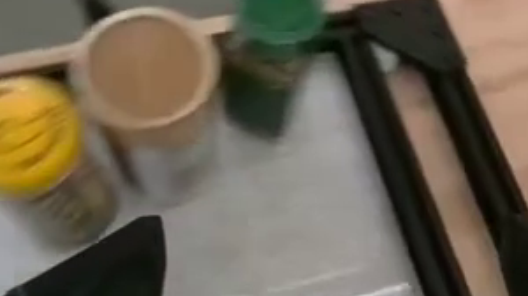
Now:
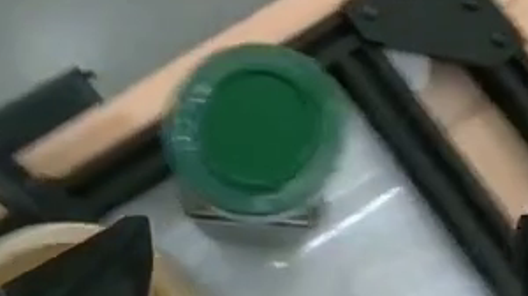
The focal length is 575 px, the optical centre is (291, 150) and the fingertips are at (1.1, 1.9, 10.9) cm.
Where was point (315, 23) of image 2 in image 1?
[333, 14]
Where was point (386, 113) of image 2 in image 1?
[361, 83]
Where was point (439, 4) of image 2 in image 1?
[416, 26]
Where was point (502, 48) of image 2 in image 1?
[450, 63]
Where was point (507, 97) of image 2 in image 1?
[445, 100]
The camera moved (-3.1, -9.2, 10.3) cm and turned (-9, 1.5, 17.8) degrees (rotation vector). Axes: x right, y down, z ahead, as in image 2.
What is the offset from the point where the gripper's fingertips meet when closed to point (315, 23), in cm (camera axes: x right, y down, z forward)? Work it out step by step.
Match in image 1: (333, 14)
Lens distortion: small
Without the rotation = (333, 14) rotated by (9, -1.5, -17.8) degrees = (260, -89)
Shift in y = -89 − 23 = -112 px
Pixels from centre = -89 − 150 = -239 px
Depth = (focal length × move down − pixels from centre × move ahead) / shift = (575 × (-9.2) − (-239) × 10.3) / (-112) = (-5290 − (-2461.7)) / (-112) = -2828.3 / (-112) = 25.3 cm
Right of the camera = (x − centre x) × depth / focal length = (315 − 291) × 25.3 / 575 = 1.1 cm
Down from the camera = (y − centre y) × depth / focal length = (23 − 150) × 25.3 / 575 = -5.6 cm
Offset = (right, down, depth) − fingertips = (1.1, -5.6, 25.3) − (1.1, 1.9, 10.9) = (0.0, -7.5, 14.4) cm
Between the fingers? no
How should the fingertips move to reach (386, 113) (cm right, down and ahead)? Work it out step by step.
Match in image 1: (361, 83)
Lens distortion: small
Without the rotation = (361, 83) rotated by (9, -1.5, -17.8) degrees = (309, -26)
Shift in y = -26 − 113 = -139 px
Pixels from centre = -26 − 150 = -176 px
Depth = (focal length × move down − pixels from centre × move ahead) / shift = (575 × (-9.2) − (-176) × 10.3) / (-139) = (-5290 − (-1812.8)) / (-139) = -3477.2 / (-139) = 25.0 cm
Right of the camera = (x − centre x) × depth / focal length = (386 − 291) × 25.0 / 575 = 4.1 cm
Down from the camera = (y − centre y) × depth / focal length = (113 − 150) × 25.0 / 575 = -1.6 cm
Offset = (right, down, depth) − fingertips = (4.1, -1.6, 25.0) − (1.1, 1.9, 10.9) = (3.0, -3.5, 14.1) cm
Between the fingers? no
